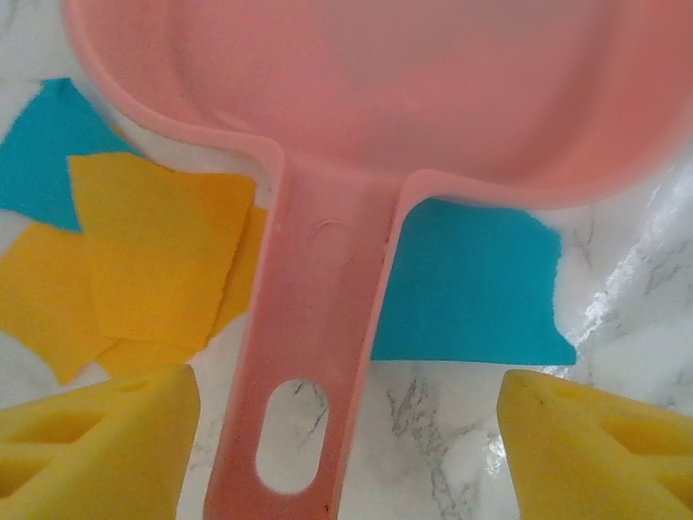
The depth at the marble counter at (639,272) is 11.5 centimetres.
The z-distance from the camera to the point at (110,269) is 12.2 centimetres.
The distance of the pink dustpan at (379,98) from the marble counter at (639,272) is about 8.6 centimetres.
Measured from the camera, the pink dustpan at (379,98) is 11.5 centimetres away.
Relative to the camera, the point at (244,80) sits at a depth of 11.7 centimetres.
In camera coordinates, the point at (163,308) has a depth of 12.2 centimetres.
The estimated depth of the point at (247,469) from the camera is 8.7 centimetres.
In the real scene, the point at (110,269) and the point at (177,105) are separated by 5.1 centimetres, point to point.
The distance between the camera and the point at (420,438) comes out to 12.1 centimetres.
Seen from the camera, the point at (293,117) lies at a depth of 11.7 centimetres.
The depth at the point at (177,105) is 11.7 centimetres.
